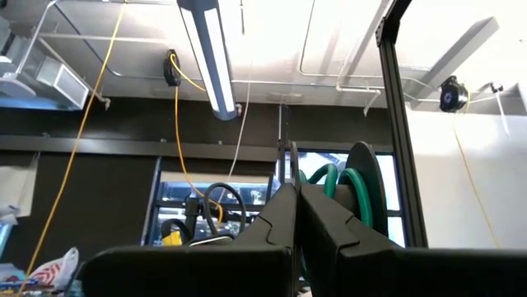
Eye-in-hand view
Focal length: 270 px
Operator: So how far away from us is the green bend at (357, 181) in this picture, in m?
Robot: Around 0.118 m
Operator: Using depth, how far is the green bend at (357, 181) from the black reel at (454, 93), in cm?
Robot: Around 307.8 cm
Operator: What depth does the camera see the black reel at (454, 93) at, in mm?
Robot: Around 2556 mm
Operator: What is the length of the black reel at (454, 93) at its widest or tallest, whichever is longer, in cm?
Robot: Around 34.8 cm
